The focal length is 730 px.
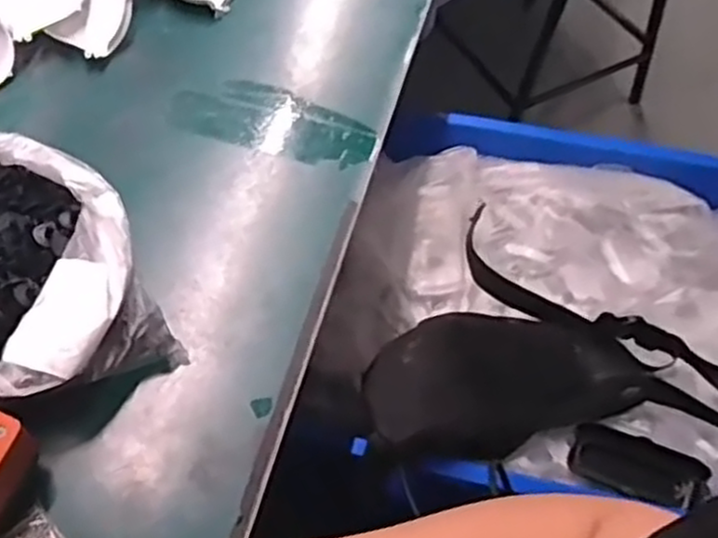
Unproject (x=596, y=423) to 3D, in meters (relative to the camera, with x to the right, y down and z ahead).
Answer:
(0.210, 0.145, 0.728)

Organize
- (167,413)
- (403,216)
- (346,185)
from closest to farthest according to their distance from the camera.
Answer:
(167,413), (346,185), (403,216)

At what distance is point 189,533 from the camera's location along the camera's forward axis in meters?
0.431

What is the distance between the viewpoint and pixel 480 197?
843mm

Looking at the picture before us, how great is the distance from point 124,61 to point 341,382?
0.365 m

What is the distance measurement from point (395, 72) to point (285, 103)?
101 mm

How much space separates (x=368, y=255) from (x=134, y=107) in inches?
10.95

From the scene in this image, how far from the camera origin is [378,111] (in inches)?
24.81

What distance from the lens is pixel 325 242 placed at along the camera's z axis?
0.552 metres

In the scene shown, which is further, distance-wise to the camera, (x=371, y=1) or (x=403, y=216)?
(x=403, y=216)

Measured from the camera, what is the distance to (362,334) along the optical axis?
0.757 meters

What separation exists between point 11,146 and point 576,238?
0.573 m

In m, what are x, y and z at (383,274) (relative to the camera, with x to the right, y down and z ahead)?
(0.018, 0.007, 0.758)

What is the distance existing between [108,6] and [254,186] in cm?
20.7

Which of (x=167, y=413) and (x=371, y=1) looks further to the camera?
(x=371, y=1)

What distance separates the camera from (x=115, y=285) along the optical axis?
440 mm

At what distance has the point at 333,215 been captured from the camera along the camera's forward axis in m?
0.567

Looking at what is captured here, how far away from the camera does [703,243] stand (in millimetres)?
845

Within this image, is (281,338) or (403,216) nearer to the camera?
(281,338)

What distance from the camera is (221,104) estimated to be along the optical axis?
61.5cm

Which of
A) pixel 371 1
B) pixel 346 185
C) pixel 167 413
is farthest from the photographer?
pixel 371 1

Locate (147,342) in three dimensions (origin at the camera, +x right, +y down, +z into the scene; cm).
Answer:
(-14.1, 4.9, 46.6)

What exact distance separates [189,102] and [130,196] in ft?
0.350
